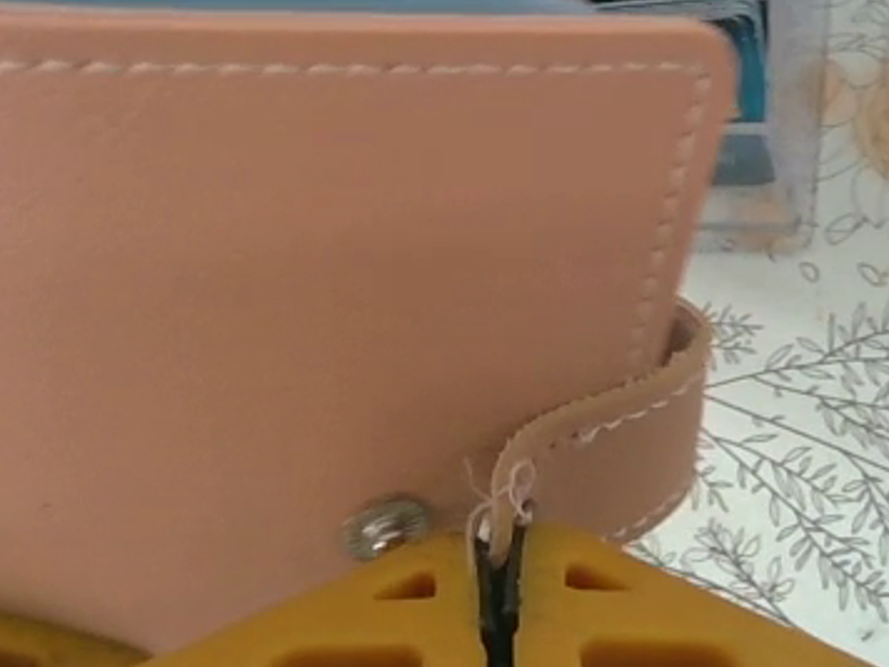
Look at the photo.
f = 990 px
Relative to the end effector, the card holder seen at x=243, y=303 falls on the left.
